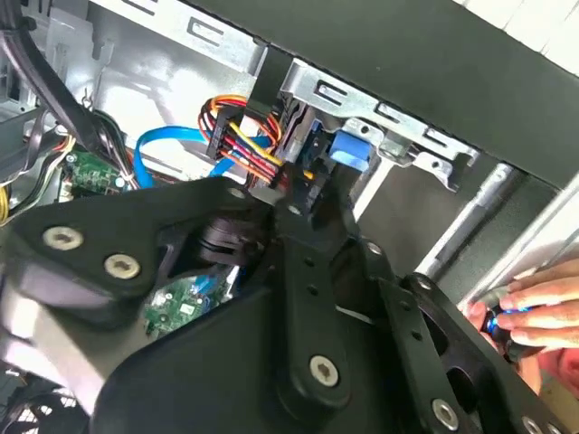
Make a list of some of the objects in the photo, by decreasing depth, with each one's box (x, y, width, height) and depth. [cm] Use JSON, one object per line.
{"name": "green circuit board", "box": [144, 278, 65, 56], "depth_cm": 38.1}
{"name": "black cable", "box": [9, 153, 51, 62], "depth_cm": 30.9}
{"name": "green circuit board", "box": [66, 152, 56, 42], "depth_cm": 30.4}
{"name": "multicolored wire bundle", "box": [0, 136, 76, 91], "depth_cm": 29.1}
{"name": "blue flat cable", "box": [208, 158, 26, 19], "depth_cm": 24.2}
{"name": "black cable", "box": [94, 110, 40, 64], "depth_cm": 23.3}
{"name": "black cable", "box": [21, 110, 27, 63], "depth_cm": 21.8}
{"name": "multicolored wire bundle", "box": [198, 95, 84, 89], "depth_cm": 16.0}
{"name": "blue flat cable", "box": [134, 126, 136, 62], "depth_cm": 15.6}
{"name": "black cable", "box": [0, 0, 100, 151], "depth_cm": 14.9}

